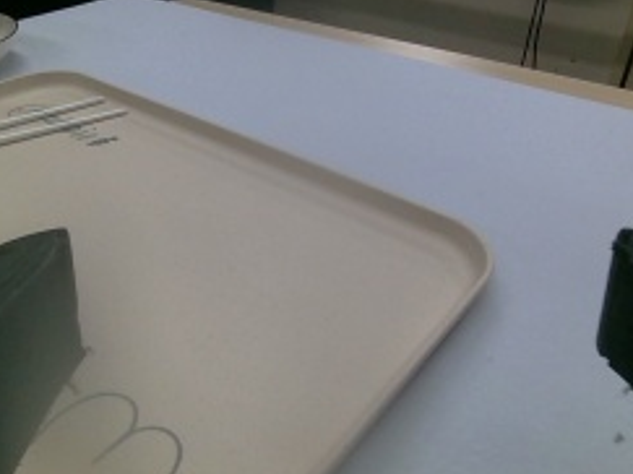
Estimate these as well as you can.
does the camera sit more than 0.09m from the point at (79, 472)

yes

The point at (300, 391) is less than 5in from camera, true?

no

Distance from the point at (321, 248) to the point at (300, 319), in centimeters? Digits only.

4.8

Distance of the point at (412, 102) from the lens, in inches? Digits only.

16.3

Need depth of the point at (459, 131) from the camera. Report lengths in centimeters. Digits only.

37.7

